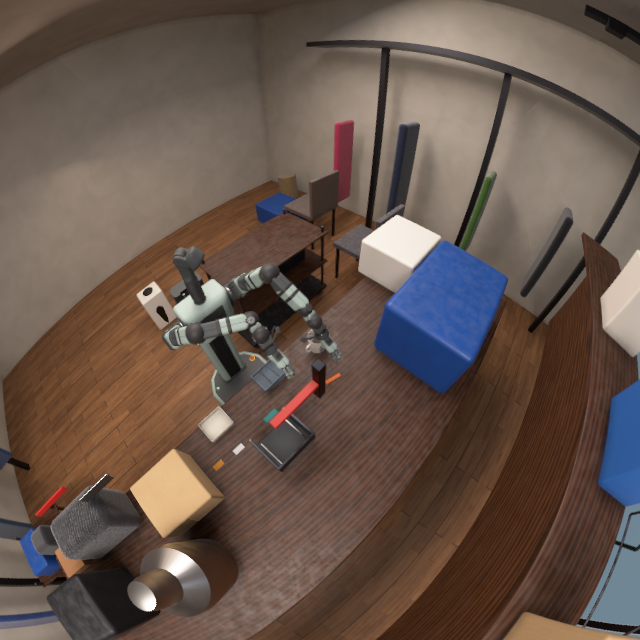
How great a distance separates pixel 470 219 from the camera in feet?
7.230

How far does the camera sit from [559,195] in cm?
173.9

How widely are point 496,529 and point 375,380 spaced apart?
95.0cm

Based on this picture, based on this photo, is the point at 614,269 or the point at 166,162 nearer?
the point at 614,269

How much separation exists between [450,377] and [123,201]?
4.137m

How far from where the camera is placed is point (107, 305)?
285.8 cm

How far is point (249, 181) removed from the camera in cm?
433.2

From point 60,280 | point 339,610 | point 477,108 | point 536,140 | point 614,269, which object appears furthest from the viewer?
point 60,280

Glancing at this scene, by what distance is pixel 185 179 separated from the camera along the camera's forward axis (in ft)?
11.090

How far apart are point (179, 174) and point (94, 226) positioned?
4.752 ft

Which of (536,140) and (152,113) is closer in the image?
(536,140)

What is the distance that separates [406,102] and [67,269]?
475.2 centimetres

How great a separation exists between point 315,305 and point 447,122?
246.6cm

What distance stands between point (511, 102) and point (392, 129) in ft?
4.750

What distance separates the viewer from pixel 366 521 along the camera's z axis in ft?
3.121

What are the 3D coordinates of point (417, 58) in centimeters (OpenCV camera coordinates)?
(100.5, -269.5, 175.2)

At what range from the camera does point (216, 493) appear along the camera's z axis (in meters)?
0.945

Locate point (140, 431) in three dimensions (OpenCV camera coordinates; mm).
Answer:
(-1629, 1012, 1958)

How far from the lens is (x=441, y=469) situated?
1807mm

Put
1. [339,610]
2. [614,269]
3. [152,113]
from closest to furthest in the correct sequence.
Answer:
[614,269], [339,610], [152,113]

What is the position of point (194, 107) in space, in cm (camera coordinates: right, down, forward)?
(-176.0, -298.1, 271.7)

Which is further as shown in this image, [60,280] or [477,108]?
[60,280]

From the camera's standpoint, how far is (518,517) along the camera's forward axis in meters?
0.631
